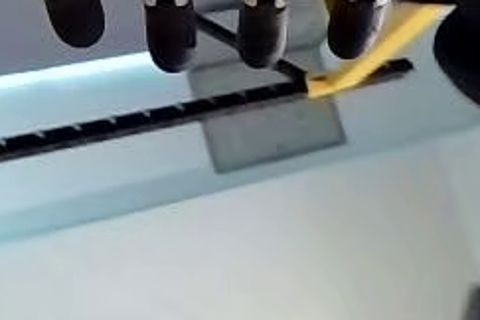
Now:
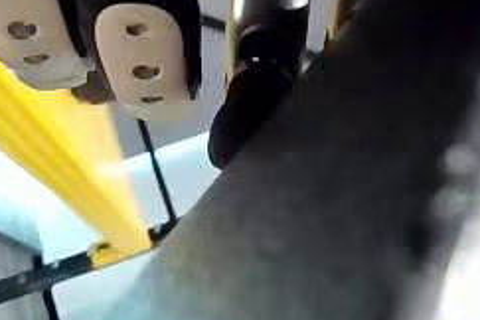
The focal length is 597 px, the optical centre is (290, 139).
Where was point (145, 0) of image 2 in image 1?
moved
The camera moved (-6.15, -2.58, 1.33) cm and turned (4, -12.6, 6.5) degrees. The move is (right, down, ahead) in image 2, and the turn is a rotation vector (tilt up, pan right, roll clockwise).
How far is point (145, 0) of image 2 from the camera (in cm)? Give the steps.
In image 1: it moved, so can't triangulate
Depth ≈ 8.8 cm
